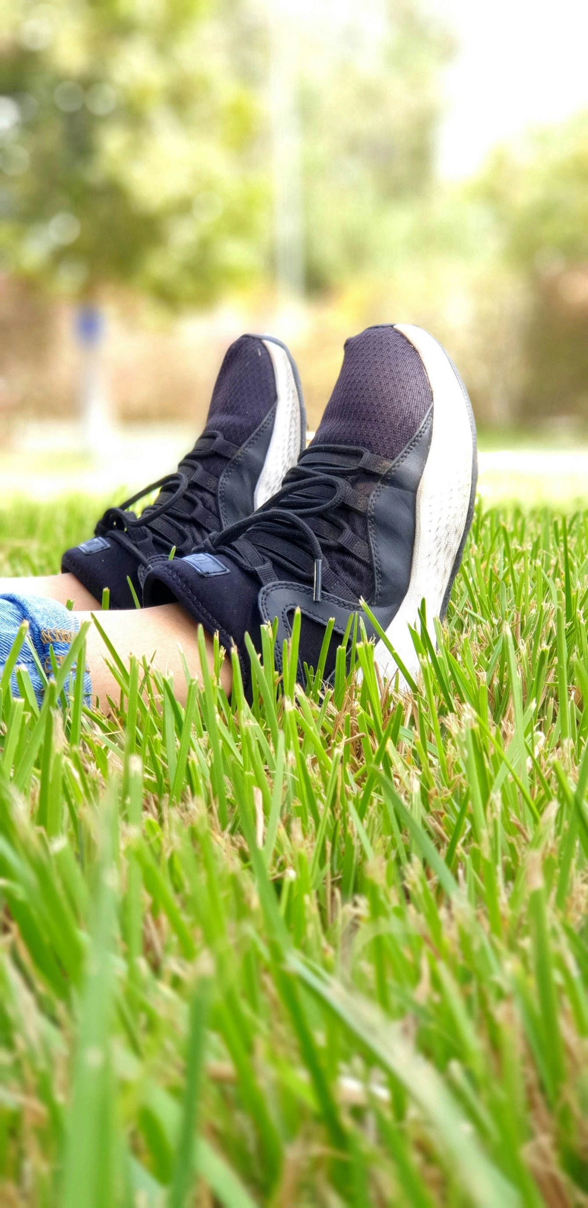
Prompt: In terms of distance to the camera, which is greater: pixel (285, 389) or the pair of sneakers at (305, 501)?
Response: pixel (285, 389)

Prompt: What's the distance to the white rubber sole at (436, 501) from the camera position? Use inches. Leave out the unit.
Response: 40.2

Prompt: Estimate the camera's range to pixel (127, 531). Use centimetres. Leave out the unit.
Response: 113.3

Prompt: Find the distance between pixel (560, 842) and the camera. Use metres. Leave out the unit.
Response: 0.660

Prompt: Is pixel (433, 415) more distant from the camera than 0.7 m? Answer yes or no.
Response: Yes

